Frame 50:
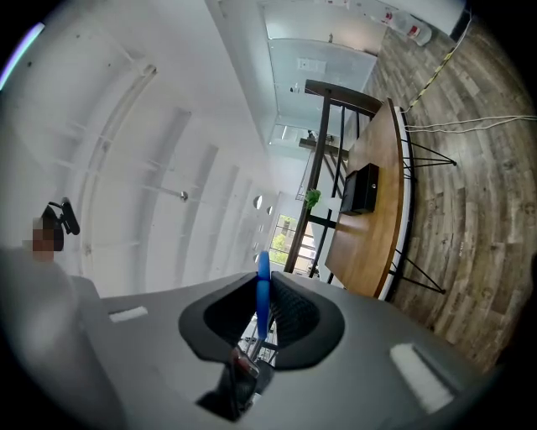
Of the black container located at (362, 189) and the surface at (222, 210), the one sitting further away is the surface at (222, 210).
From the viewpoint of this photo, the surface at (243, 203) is 6.17 m away.
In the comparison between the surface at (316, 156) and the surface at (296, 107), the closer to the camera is the surface at (316, 156).
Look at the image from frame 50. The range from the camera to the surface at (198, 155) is 3.04 m.
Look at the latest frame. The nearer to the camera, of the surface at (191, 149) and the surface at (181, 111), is the surface at (181, 111).
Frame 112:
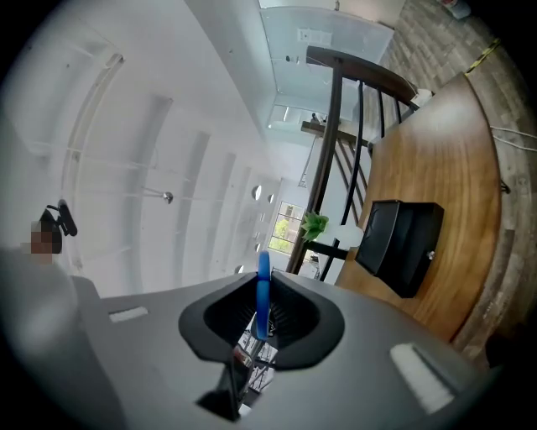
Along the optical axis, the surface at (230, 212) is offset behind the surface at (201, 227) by 1.42 m.
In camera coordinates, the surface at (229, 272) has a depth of 6.06 m.
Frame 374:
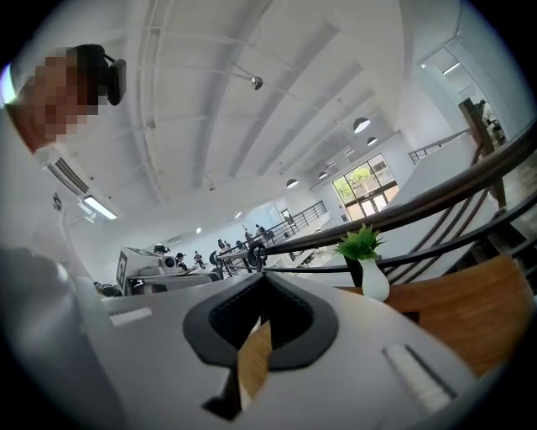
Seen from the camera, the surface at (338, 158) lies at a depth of 5.52 m.
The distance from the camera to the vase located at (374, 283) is 0.34 m.
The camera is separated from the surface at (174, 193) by 3.98 m.
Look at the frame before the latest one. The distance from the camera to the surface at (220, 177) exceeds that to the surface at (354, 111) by 1.64 m.
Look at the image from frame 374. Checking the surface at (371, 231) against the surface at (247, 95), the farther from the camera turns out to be the surface at (247, 95).
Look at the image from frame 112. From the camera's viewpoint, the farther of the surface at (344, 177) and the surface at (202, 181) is the surface at (202, 181).
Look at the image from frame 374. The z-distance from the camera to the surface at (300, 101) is 2.83 m.
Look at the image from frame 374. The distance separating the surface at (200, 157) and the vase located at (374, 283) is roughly 4.23 m.
